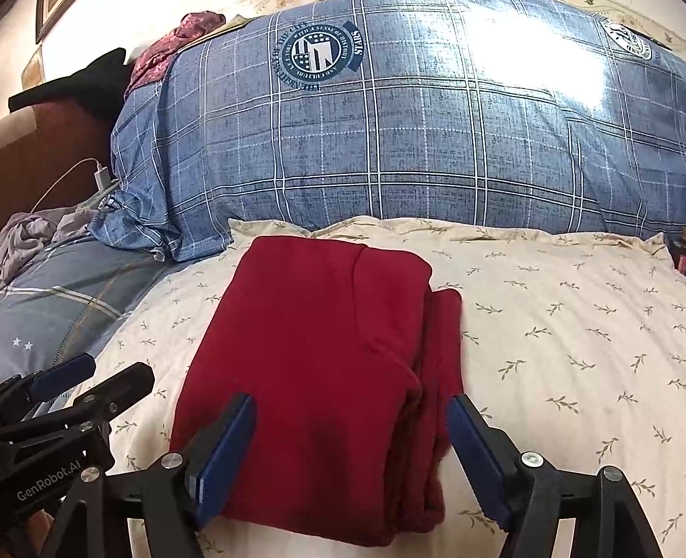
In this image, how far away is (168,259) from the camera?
564 mm

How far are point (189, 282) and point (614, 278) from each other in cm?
58.7

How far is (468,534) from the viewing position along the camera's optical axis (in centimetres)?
12.4

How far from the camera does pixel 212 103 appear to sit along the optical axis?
0.481 meters

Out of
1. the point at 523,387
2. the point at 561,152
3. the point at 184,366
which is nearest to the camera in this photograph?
the point at 523,387

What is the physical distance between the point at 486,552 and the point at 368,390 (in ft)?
0.411

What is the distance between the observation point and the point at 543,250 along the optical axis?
1.157 ft

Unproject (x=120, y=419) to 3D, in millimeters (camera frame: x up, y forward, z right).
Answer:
(-120, 208, -204)

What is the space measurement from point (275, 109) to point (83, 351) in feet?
1.629

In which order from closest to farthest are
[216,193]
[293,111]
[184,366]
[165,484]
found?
[165,484]
[184,366]
[293,111]
[216,193]

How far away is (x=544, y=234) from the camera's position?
0.395 m

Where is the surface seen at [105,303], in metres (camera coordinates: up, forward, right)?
(-0.030, 0.422, -0.408)

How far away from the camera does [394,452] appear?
0.470 feet

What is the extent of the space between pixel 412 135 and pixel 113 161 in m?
0.665

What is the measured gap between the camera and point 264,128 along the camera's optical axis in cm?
47.2

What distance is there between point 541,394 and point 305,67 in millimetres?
540

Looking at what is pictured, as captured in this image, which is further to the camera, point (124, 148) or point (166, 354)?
point (124, 148)

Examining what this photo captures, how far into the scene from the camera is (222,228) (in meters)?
0.545

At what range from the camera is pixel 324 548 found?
0.456 feet

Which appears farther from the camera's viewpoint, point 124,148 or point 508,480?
point 124,148

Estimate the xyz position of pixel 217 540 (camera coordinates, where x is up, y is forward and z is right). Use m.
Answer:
(-0.174, 0.144, -0.088)

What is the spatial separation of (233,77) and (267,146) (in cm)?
16.8

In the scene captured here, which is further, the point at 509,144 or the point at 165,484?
the point at 509,144
